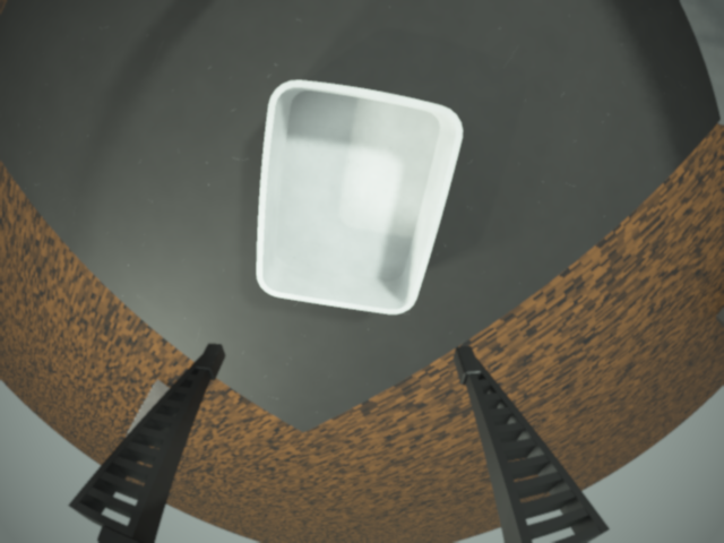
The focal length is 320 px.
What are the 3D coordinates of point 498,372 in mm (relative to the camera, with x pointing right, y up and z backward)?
(669, -497, -1428)

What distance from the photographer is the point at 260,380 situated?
56.1cm

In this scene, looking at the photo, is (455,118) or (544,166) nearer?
(455,118)

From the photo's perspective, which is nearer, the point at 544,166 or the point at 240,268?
the point at 544,166

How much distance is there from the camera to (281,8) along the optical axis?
276 mm

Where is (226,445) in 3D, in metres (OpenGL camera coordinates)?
(-0.905, -1.162, -1.803)

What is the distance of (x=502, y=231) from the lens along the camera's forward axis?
16.31 inches

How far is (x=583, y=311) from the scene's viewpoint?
1.255 m

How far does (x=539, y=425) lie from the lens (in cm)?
171.1

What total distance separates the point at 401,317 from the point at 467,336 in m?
0.123

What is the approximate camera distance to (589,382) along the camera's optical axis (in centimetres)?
152.4

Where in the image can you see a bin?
[352,195]

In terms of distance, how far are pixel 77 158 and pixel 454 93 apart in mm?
564

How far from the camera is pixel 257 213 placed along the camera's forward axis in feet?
1.324

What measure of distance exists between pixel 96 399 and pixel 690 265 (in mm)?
4013

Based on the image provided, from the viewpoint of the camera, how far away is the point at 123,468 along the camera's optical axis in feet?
0.217

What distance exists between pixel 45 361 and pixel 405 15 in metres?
2.963

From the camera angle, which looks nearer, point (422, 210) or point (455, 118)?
point (455, 118)
